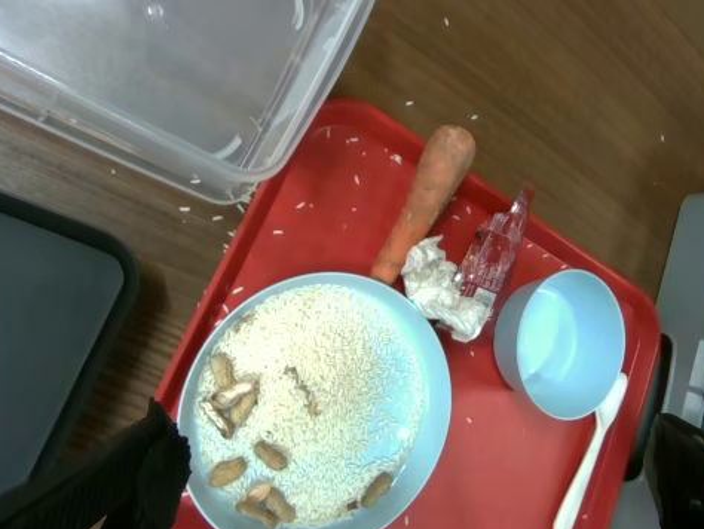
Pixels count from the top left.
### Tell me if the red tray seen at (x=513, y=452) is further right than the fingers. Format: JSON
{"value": true}

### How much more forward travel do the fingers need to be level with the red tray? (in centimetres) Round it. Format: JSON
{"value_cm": 23}

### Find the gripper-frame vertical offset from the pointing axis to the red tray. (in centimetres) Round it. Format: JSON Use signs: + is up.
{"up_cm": -25}

